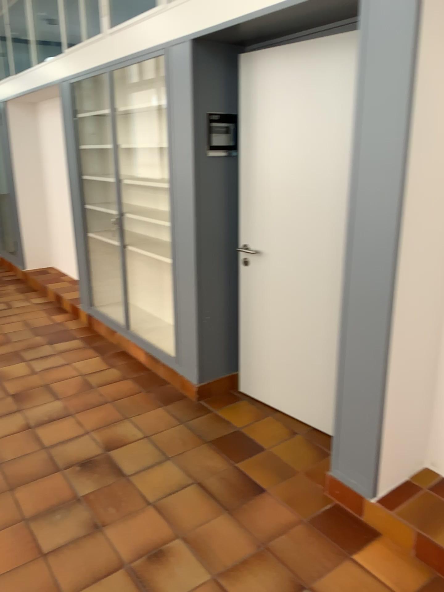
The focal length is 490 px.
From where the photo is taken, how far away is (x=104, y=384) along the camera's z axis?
3441 millimetres

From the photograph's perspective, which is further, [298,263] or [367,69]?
[298,263]

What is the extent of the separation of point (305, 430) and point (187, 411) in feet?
2.44

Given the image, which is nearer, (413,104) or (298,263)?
(413,104)

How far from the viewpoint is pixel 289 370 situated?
2926mm

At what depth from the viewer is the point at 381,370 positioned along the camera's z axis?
2.01 m

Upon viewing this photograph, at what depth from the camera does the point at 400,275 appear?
1.96 m

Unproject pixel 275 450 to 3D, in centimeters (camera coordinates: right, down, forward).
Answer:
(29, 88, 266)

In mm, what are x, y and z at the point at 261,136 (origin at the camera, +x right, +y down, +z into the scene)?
(225, -854, 2734)

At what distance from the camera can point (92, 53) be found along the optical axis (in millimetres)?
3473

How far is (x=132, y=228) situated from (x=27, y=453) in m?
2.17

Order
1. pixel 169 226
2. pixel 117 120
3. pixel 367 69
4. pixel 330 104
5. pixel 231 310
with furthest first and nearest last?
pixel 117 120, pixel 231 310, pixel 169 226, pixel 330 104, pixel 367 69

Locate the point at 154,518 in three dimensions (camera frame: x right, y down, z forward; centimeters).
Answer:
(-29, 102, 218)

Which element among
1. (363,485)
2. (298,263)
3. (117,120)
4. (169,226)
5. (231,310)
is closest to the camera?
(363,485)

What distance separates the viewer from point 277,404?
3049mm

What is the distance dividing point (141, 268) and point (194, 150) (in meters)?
1.58

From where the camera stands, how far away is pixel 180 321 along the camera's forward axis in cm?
319

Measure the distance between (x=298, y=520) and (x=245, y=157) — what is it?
6.32 ft

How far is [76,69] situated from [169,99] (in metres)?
1.23

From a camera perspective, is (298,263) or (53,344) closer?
(298,263)

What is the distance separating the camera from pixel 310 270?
2.67 metres

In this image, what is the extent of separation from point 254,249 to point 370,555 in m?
1.68

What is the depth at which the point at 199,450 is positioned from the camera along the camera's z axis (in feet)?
8.79
